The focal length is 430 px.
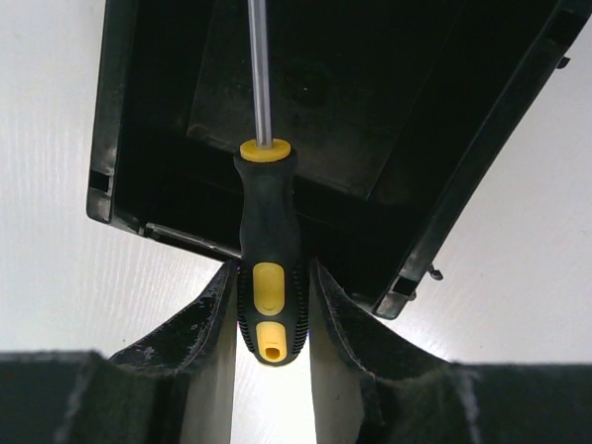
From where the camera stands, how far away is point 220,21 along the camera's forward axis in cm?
18.6

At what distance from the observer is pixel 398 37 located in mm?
182

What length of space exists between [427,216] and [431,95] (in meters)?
0.069

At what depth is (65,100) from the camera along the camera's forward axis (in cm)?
21.3

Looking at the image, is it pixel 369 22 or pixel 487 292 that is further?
pixel 487 292

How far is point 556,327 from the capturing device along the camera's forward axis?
10.05 inches

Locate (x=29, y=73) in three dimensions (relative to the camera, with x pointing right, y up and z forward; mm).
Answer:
(-134, 74, 207)

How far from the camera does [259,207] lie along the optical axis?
0.121 meters

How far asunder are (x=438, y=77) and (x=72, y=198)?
206mm

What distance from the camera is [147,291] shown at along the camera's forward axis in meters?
0.275

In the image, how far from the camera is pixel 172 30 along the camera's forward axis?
151 mm

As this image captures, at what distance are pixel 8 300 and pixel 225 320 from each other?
0.277 m

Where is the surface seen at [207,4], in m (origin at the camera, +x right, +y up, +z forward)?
(-0.037, 0.091, 0.177)

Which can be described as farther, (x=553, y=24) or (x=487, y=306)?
(x=487, y=306)

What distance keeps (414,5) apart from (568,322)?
0.199 m

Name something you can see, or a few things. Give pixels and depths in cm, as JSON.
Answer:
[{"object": "bin", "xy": [481, 122], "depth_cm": 12.6}, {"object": "screwdriver", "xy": [267, 232], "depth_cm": 12.5}]

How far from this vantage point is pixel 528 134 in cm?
19.9

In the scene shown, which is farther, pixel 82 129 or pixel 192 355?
pixel 82 129
